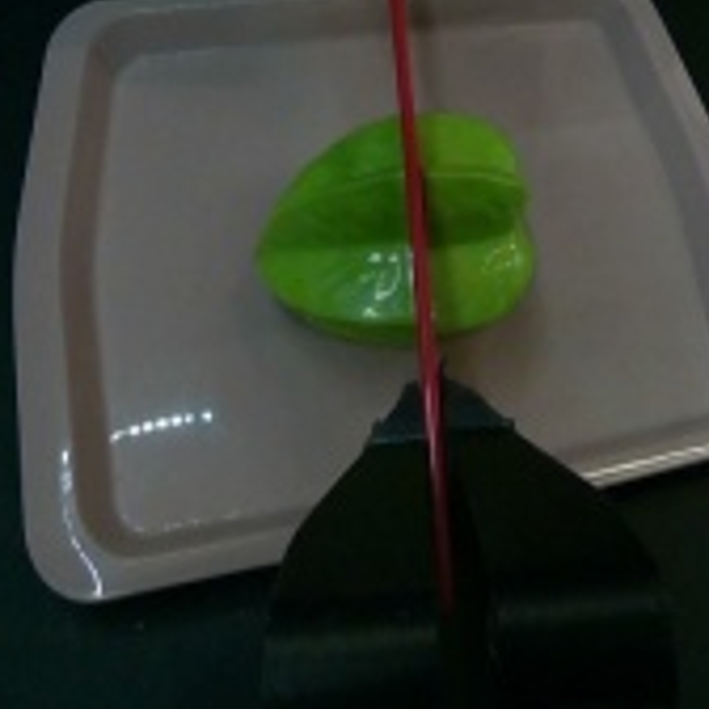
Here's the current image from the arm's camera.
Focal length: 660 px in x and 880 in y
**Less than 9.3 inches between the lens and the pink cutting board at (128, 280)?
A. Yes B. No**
A. Yes

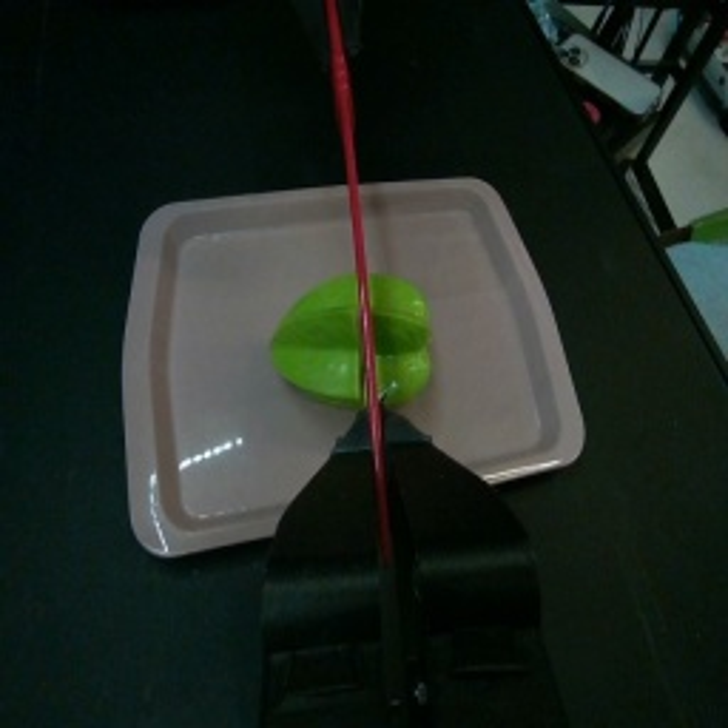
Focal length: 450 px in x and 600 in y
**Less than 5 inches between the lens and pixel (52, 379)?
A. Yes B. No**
B. No

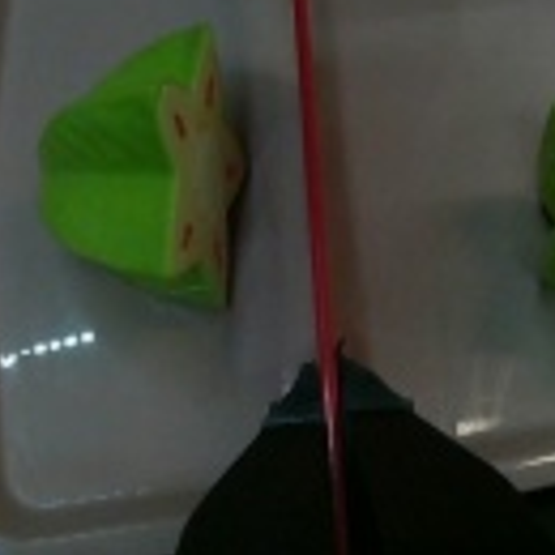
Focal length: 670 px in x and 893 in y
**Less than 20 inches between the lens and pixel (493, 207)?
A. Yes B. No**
A. Yes

